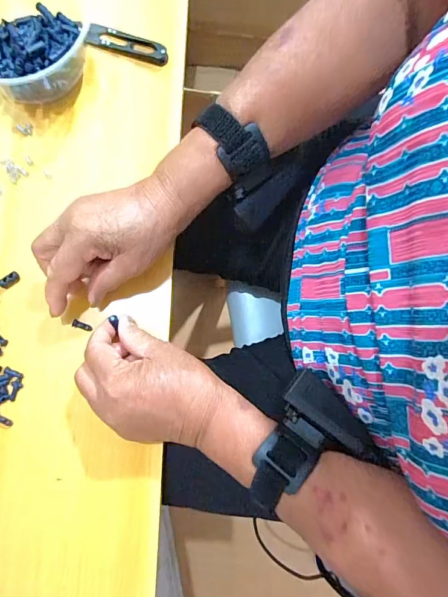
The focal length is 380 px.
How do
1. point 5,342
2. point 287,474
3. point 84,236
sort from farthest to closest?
point 5,342 → point 84,236 → point 287,474

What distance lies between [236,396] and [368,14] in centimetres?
27.2

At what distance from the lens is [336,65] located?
0.880 ft

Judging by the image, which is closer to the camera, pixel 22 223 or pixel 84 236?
pixel 84 236

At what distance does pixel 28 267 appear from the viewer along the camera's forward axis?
0.340 m

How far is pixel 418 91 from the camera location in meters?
0.197

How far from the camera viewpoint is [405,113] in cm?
20.3

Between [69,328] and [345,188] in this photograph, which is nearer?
[345,188]

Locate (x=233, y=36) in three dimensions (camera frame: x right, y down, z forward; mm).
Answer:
(16, -543, 814)

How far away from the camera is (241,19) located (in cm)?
78.2

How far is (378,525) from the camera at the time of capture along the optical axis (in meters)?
0.226

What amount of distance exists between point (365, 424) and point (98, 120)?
0.360 meters

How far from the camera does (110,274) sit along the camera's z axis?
0.304 meters

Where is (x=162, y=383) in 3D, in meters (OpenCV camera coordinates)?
(-0.047, 0.064, 0.273)

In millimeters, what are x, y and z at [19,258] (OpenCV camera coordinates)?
(-191, -36, 340)

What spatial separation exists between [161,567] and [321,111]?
75.3cm

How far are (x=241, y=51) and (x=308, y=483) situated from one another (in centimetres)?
88.6

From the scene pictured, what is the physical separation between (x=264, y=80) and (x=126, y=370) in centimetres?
22.9

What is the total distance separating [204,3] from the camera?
2.469ft

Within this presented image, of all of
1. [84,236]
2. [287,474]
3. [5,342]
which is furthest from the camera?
[5,342]

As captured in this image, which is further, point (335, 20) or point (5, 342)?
point (5, 342)

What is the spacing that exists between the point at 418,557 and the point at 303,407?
0.351 feet

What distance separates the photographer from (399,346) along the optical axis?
215mm
